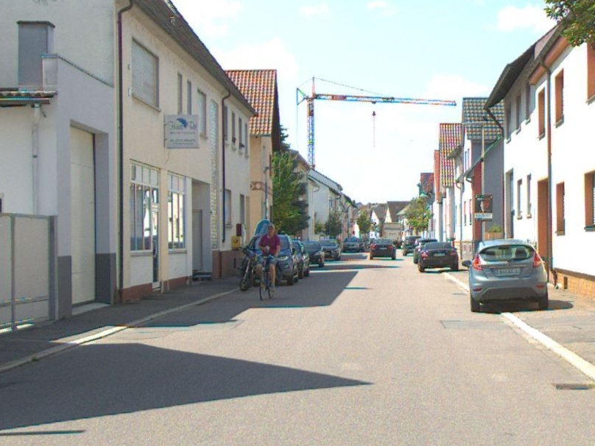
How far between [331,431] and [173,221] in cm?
2663

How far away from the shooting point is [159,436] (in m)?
9.35

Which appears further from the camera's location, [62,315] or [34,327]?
[62,315]

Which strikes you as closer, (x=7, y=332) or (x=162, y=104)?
(x=7, y=332)

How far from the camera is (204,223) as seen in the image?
4309 centimetres

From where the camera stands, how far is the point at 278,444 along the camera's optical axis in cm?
886

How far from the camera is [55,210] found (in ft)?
75.7

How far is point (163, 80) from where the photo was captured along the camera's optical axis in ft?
112

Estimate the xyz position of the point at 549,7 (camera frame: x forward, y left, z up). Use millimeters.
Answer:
(12959, -2795, 2285)

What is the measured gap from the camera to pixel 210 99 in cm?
4299

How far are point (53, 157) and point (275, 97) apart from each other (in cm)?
4406

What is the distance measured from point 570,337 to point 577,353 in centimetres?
223

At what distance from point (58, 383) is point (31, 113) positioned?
417 inches

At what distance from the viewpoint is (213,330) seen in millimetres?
20293

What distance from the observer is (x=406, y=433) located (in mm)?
9452

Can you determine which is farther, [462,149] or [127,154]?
[462,149]

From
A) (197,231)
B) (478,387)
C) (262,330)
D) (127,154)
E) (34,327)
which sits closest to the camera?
(478,387)

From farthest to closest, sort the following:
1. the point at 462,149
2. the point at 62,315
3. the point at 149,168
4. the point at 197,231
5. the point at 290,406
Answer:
1. the point at 462,149
2. the point at 197,231
3. the point at 149,168
4. the point at 62,315
5. the point at 290,406

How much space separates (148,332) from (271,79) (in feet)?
147

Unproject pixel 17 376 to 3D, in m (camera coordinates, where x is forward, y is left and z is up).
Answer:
(14.48, 3.31, -1.74)

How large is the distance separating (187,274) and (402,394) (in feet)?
87.4

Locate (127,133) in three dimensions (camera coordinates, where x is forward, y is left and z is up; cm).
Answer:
(2914, 408, 206)

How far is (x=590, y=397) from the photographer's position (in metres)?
11.5
